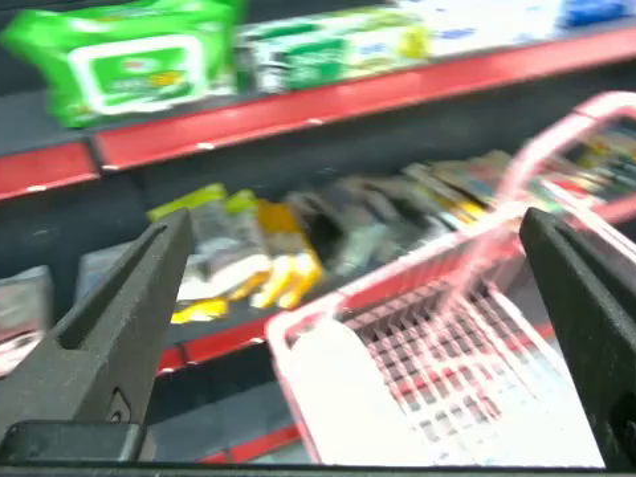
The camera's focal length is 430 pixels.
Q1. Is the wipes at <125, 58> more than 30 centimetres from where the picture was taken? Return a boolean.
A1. True

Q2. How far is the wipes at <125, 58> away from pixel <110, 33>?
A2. 2.5 centimetres

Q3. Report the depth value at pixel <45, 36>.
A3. 41.5 centimetres

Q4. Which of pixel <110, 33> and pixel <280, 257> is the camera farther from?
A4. Pixel <280, 257>

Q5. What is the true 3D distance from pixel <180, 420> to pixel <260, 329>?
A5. 43.3 centimetres

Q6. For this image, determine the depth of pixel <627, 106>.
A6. 56.2 centimetres

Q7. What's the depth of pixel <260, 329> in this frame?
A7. 79.5 centimetres

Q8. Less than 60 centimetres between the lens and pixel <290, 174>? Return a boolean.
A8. False

